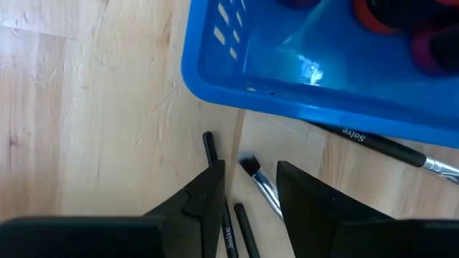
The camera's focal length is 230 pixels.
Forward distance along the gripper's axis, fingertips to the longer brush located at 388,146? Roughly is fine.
1 cm
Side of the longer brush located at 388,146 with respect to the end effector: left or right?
right
